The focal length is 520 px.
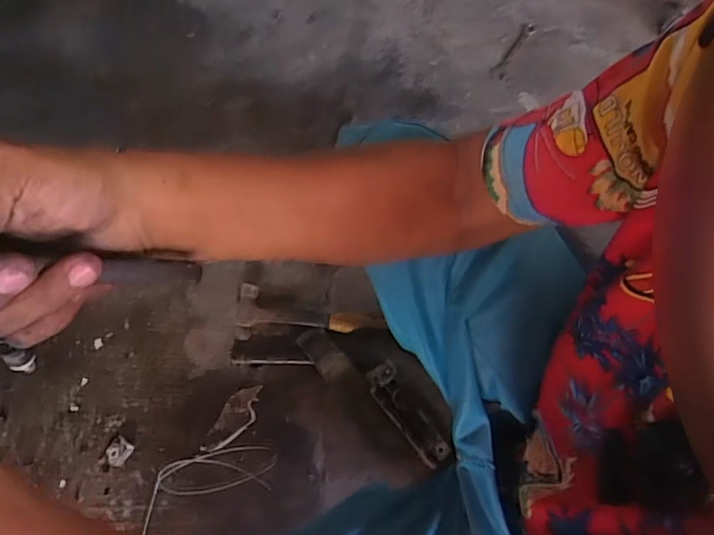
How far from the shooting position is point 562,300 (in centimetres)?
49.2

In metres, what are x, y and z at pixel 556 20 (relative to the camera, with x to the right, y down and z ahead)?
(0.522, -0.646, 1.350)

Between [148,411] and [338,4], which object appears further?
[338,4]

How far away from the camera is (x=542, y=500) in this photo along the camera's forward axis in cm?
39.5

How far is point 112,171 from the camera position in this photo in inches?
10.30

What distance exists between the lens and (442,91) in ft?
3.86

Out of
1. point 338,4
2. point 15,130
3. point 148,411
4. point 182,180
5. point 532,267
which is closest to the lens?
point 182,180

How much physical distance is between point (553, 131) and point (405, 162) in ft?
0.33

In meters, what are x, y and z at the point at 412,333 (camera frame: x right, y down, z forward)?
(0.056, 0.067, 0.520)

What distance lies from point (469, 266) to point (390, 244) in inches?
4.93

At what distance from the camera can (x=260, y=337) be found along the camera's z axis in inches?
33.80

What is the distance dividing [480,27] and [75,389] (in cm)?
119.3

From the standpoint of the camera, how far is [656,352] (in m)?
0.33

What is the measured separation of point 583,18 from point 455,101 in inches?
19.76

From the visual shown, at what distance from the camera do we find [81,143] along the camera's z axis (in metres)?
1.12

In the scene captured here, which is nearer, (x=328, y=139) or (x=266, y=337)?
(x=266, y=337)

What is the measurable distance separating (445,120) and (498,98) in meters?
0.15

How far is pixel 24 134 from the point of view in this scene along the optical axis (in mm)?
1076

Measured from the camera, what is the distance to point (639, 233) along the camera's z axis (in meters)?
0.32

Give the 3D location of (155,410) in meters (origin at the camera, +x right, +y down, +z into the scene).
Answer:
(-0.314, 0.224, 0.807)

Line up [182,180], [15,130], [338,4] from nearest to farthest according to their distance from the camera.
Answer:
1. [182,180]
2. [15,130]
3. [338,4]

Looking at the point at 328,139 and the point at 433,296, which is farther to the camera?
the point at 328,139

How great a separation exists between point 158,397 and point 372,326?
1.179ft
